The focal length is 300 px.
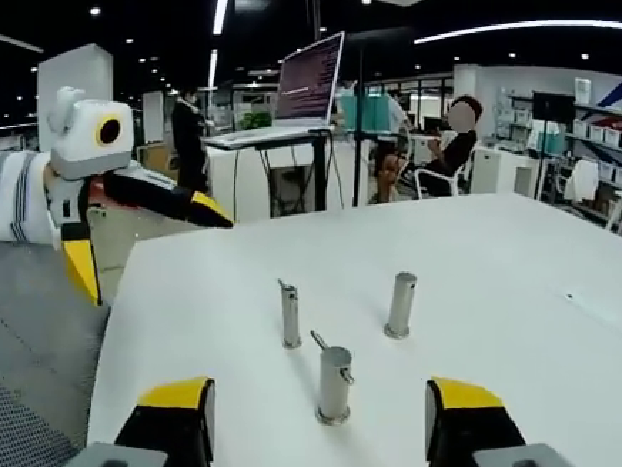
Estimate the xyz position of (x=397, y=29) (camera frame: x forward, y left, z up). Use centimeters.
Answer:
(155.6, -55.4, 131.1)

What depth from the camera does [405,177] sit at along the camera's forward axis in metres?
2.247

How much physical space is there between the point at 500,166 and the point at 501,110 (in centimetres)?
291.2

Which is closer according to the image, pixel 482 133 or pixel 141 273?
pixel 141 273

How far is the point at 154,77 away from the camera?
4.489 m

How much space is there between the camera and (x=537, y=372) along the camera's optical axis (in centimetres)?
20.7

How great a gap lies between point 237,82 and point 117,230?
3593 mm

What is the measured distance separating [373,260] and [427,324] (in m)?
0.159

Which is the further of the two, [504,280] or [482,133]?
[482,133]

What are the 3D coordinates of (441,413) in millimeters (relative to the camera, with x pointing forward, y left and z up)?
(77, -42, -57)

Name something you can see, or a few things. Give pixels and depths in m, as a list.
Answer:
- bench (542,329): 0.262 m
- screen (311,74): 0.717 m

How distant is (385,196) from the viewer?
235.9cm

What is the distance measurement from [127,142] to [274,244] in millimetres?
304

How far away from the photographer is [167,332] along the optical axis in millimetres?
282

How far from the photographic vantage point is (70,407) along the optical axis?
0.560ft

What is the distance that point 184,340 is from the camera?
0.273 m

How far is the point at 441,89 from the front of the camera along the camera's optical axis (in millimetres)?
5278

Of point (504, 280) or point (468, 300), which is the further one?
point (504, 280)
